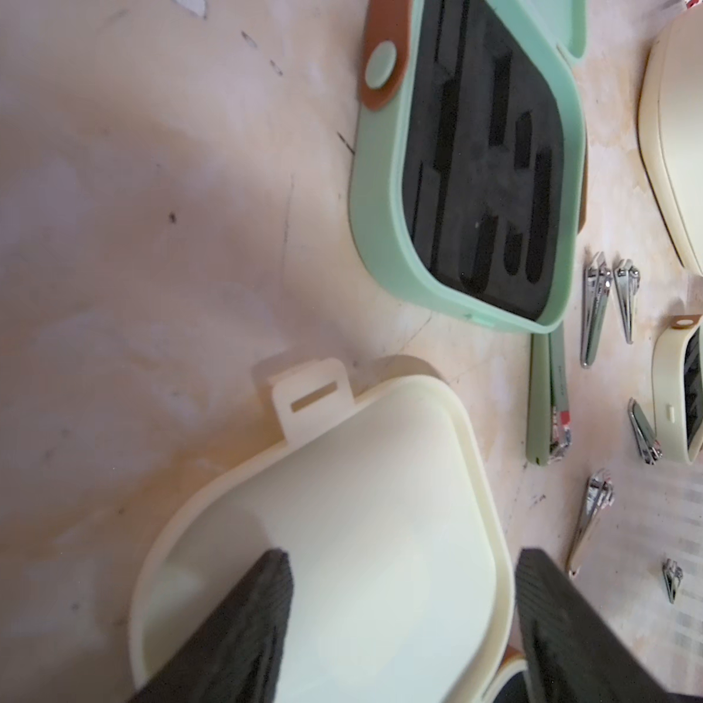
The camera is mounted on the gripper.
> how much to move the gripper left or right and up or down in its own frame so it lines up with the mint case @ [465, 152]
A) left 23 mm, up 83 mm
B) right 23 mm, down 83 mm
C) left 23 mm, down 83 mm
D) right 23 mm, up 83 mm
D)
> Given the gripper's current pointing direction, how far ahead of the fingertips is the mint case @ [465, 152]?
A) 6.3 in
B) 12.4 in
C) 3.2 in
C)
